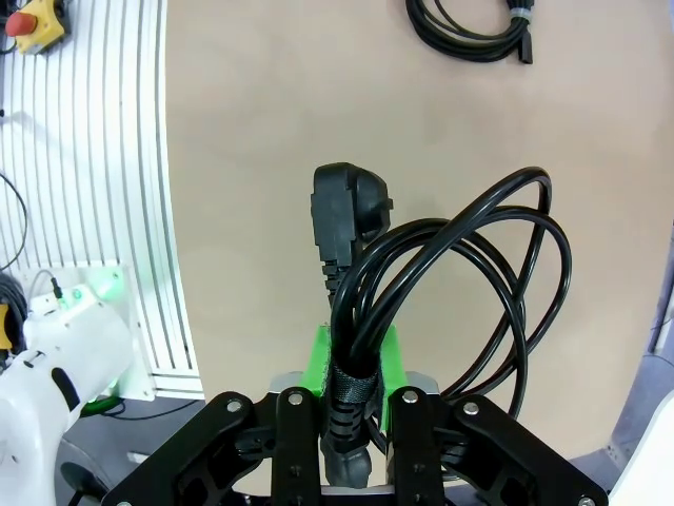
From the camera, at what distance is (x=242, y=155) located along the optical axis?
0.334 metres

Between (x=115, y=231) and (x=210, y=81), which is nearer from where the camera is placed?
(x=210, y=81)

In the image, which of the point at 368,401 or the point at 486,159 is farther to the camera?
the point at 486,159

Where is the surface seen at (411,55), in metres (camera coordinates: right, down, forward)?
(0.065, -0.185, 0.309)

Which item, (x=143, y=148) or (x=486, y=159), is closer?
(x=486, y=159)

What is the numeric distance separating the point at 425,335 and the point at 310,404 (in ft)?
1.020

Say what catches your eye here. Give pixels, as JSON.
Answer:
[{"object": "black looped cable", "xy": [495, 286]}]

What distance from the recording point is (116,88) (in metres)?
0.438

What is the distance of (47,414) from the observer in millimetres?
326

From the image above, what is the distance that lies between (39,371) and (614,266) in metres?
0.700

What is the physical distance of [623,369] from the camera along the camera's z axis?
421 mm

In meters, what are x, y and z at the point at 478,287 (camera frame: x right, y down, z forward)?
(0.144, 0.028, 0.377)

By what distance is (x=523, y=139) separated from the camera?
332mm

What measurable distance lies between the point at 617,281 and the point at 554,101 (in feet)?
0.755

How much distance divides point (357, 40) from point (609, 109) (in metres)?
0.280

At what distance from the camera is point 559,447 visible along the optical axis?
18.06 inches

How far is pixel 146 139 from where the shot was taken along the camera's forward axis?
462mm

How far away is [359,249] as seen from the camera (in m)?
0.151
